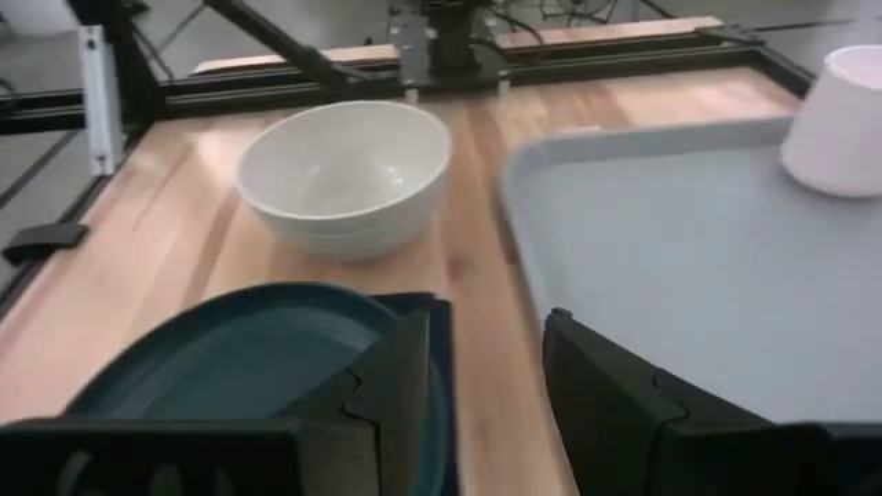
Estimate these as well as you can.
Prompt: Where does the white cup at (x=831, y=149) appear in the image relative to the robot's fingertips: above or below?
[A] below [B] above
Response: B

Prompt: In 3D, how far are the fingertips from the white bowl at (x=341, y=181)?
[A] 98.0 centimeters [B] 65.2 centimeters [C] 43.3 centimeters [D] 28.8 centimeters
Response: D

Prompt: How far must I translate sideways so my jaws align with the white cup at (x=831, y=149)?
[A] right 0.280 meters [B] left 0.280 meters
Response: A

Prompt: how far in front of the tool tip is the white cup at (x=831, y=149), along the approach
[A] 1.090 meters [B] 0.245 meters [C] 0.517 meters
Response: B

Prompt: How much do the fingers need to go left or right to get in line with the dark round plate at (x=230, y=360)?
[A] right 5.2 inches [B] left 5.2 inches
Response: B

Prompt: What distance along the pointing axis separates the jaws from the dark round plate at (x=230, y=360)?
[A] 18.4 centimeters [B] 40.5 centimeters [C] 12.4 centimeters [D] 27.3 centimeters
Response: C

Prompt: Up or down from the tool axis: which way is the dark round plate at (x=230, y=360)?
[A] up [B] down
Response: B

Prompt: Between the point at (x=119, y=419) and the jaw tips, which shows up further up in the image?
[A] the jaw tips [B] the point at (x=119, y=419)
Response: A

